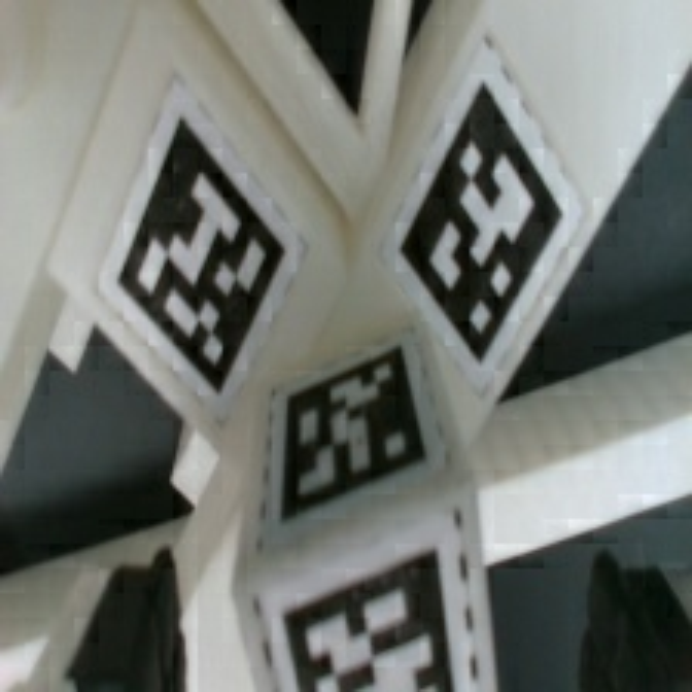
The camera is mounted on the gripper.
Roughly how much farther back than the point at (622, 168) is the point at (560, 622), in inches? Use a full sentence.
The camera's distance to the point at (560, 622) is greater than its distance to the point at (622, 168) by 6.1 inches.
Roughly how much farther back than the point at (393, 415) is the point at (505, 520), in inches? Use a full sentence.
The camera's distance to the point at (505, 520) is greater than its distance to the point at (393, 415) by 4.5 inches.
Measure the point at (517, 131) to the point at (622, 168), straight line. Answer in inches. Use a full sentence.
The point at (622, 168) lies at a distance from the point at (517, 131) of about 0.7 inches.
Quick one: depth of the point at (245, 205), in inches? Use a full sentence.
Seen from the camera, the point at (245, 205) lies at a depth of 3.2 inches.
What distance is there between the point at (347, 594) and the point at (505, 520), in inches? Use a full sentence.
Measured point to point, the point at (347, 594) and the point at (505, 520) are 5.5 inches apart.
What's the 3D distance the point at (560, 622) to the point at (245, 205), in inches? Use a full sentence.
In the real scene, the point at (560, 622) and the point at (245, 205) are separated by 8.6 inches, point to point.
